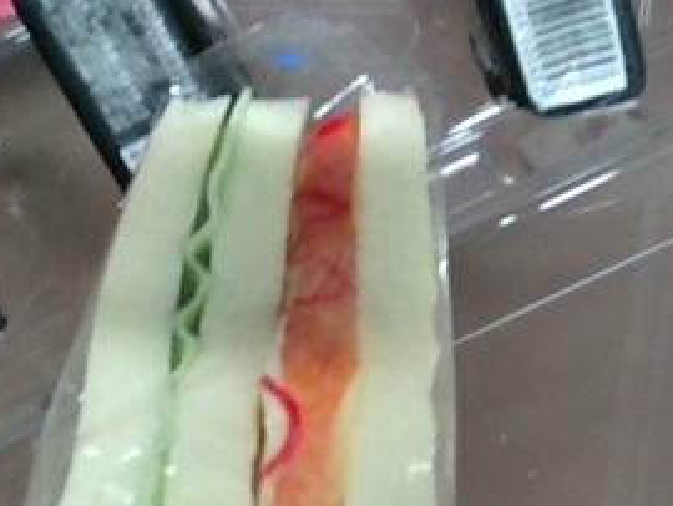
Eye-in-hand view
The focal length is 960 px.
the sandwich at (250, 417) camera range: 13.4 cm
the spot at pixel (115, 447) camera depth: 13.1 cm
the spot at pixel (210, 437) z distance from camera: 13.2 cm
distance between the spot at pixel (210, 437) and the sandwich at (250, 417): 0.6 cm
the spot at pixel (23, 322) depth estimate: 33.2 cm
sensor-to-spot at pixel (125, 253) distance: 15.0 cm
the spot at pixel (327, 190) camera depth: 15.8 cm
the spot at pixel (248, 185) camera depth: 16.0 cm
